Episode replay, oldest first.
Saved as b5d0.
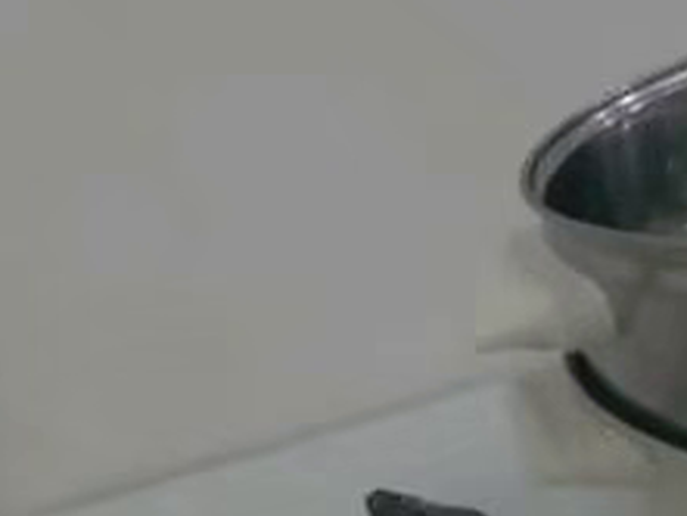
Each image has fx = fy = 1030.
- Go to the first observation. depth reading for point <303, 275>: 73.6 centimeters
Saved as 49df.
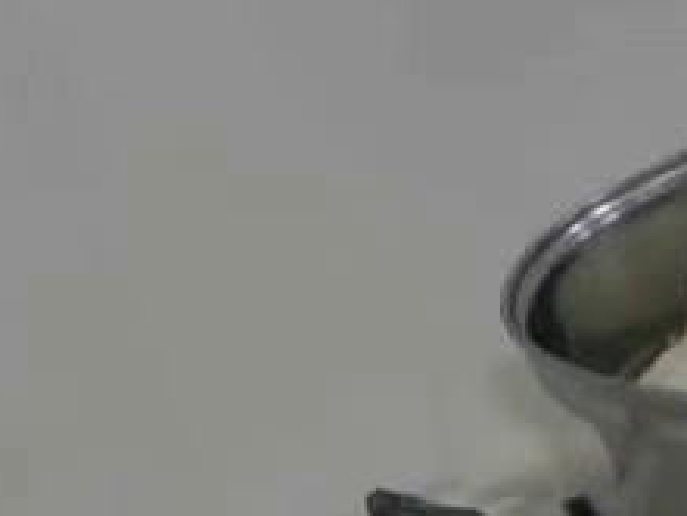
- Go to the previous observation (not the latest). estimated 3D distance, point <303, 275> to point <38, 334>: 19.9 centimeters
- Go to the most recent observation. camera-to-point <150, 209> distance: 68.2 centimeters
